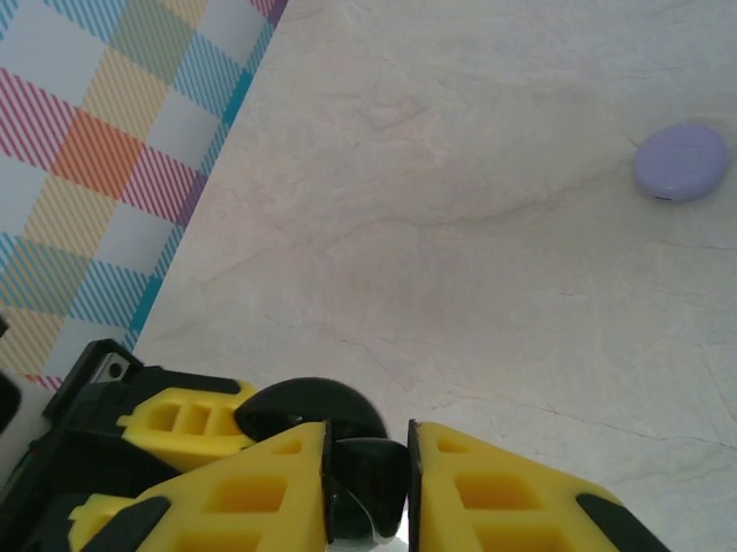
Can you tell me whether the spot at 259,257 or the spot at 648,30 is closer to the camera?

The spot at 648,30.

Which is further off, the spot at 302,375 or the spot at 33,270?

The spot at 33,270.

depth of the spot at 119,329

About 67.0cm.

How far off is the spot at 648,30 from the spot at 59,17?

About 60.5cm.

If I'm looking through this camera, how far away is the spot at 59,17?

About 51.9cm.

